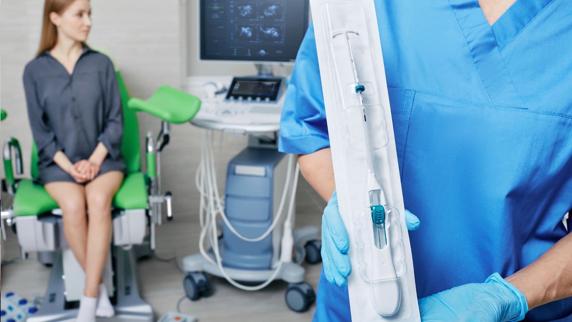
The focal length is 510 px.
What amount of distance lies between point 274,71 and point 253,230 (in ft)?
3.61

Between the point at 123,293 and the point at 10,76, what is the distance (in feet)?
4.06

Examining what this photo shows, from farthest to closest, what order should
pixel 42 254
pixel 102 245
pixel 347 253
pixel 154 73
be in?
pixel 154 73 → pixel 42 254 → pixel 102 245 → pixel 347 253

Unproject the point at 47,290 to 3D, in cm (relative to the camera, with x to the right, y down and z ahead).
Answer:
(-100, 54, 211)

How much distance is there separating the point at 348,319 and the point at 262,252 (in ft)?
4.91

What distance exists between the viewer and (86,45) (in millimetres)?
2170

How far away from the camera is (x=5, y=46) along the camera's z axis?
2441mm

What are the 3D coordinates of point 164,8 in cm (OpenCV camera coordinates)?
(-63, -79, 263)

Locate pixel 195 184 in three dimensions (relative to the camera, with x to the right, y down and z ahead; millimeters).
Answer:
(-535, 141, 2994)

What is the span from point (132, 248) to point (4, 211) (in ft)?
2.44

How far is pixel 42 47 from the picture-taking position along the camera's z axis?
211cm

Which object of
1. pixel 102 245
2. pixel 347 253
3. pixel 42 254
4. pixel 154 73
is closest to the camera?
pixel 347 253

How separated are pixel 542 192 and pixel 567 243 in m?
0.08

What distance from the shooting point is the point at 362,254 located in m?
0.60

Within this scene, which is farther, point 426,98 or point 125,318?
point 125,318

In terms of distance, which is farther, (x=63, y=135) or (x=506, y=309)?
(x=63, y=135)

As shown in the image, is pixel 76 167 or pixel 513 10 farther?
pixel 76 167

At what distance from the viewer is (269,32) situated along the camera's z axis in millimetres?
2311

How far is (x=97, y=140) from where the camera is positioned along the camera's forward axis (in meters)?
2.16

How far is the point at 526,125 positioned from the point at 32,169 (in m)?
2.08

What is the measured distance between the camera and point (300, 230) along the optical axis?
2602 millimetres

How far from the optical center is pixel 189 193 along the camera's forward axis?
2.98m

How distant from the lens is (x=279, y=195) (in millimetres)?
2275
